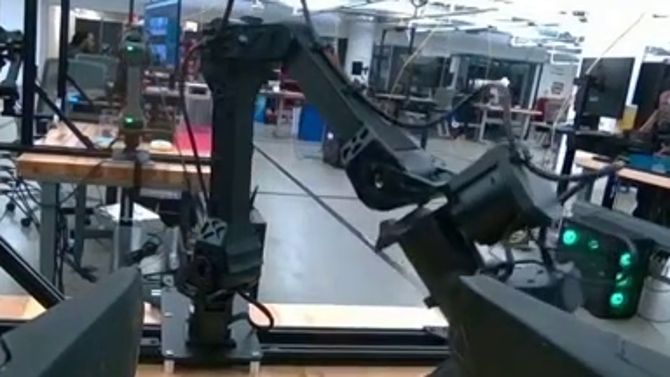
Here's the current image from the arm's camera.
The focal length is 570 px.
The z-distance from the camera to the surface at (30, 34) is 5.7 feet.
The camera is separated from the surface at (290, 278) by 10.6 feet.
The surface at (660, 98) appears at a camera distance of 12.1 feet.
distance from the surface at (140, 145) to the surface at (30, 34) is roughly 1.7 feet
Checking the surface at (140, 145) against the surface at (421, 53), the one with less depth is the surface at (140, 145).
